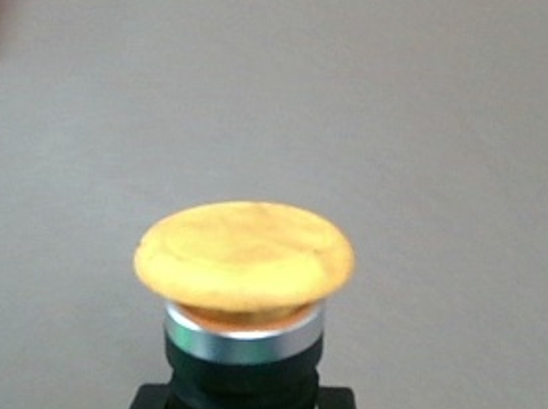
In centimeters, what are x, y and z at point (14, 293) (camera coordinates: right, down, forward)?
(-10.8, 3.7, 32.6)

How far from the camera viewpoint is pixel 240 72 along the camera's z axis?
33.9 centimetres

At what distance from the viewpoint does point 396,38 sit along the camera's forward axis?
32.4 cm

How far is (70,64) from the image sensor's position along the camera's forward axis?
14.50 inches

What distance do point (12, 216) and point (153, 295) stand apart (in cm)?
8.2

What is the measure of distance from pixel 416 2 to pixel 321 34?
1.70 inches

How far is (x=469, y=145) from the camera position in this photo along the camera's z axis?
0.295m

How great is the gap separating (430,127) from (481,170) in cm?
2.8

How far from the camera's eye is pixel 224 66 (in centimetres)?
34.3

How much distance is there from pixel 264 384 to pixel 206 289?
2.0 cm

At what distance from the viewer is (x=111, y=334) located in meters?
0.305

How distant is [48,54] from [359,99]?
160 mm

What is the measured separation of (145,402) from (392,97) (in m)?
0.194

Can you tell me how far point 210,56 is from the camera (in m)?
0.347

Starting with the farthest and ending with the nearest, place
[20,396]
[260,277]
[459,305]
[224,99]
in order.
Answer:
1. [224,99]
2. [20,396]
3. [459,305]
4. [260,277]

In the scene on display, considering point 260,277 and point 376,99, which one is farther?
point 376,99

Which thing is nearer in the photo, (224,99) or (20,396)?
(20,396)

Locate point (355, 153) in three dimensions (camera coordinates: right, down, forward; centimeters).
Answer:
(3.3, -2.1, 30.8)

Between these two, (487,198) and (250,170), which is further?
(250,170)

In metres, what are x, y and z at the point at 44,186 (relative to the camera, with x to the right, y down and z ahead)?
(-0.102, -0.008, 0.343)

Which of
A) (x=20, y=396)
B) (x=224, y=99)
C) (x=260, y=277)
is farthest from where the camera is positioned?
(x=224, y=99)

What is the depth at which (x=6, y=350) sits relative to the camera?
31.6 centimetres

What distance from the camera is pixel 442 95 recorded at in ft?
1.006
